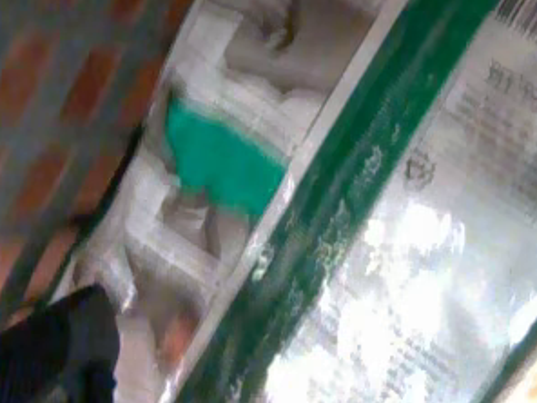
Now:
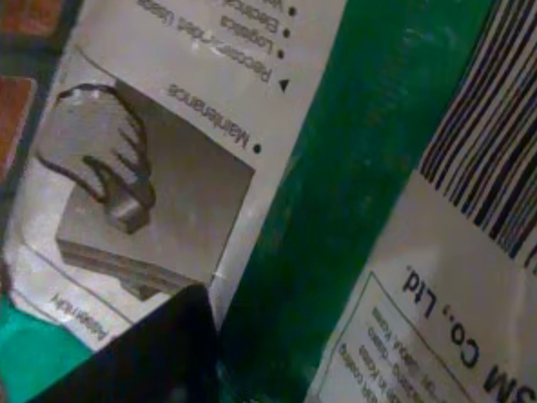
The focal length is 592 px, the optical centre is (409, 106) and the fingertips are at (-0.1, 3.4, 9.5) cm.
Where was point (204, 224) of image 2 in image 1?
[334, 47]
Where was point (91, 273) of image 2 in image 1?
[249, 75]
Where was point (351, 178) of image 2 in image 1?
[445, 21]
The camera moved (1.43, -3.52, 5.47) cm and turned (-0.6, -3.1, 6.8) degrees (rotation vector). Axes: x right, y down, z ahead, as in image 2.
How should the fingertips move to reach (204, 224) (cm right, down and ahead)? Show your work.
In image 1: (334, 47)
Lens distortion: small
With the camera's turn undone = (334, 47) rotated by (0.6, 3.1, -6.8) degrees = (359, 48)
Parallax in y = 48 − 224 = -176 px
Pixels from centre = 48 − 106 = -58 px
Depth = (focal length × move down − pixels from centre × move ahead) / parallax = (592 × (-3.52) − (-58) × 5.47) / (-176) = (-2083.84 − (-317.26)) / (-176) = -1766.58 / (-176) = 10.0 cm
Right of the camera = (x − centre x) × depth / focal length = (204 − 409) × 10.0 / 592 = -3.5 cm
Down from the camera = (y − centre y) × depth / focal length = (224 − 106) × 10.0 / 592 = 2.0 cm
From the fingertips = (right, down, depth) − fingertips = (-3.5, 2.0, 10.0) − (-0.1, 3.4, 9.5) = (-3.4, -1.4, 0.5) cm
Would closing now pinch that exact spot? maybe
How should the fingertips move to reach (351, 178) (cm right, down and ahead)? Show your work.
In image 1: (445, 21)
Lens distortion: small
With the camera's turn undone = (445, 21) rotated by (0.6, 3.1, -6.8) degrees = (467, 9)
Parallax in y = 9 − 178 = -169 px
Pixels from centre = 9 − 106 = -97 px
Depth = (focal length × move down − pixels from centre × move ahead) / parallax = (592 × (-3.52) − (-97) × 5.47) / (-169) = (-2083.84 − (-530.59)) / (-169) = -1553.25 / (-169) = 9.2 cm
Right of the camera = (x − centre x) × depth / focal length = (351 − 409) × 9.2 / 592 = -0.9 cm
Down from the camera = (y − centre y) × depth / focal length = (178 − 106) × 9.2 / 592 = 1.1 cm
From the fingertips = (right, down, depth) − fingertips = (-0.9, 1.1, 9.2) − (-0.1, 3.4, 9.5) = (-0.8, -2.3, -0.3) cm
Would closing now pinch that exact spot? no
